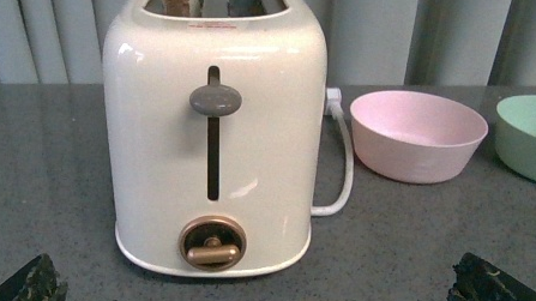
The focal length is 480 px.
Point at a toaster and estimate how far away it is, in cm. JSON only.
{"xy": [214, 96], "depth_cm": 22.0}
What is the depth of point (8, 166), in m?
0.442
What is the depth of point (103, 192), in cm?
40.3
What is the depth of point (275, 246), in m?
0.290
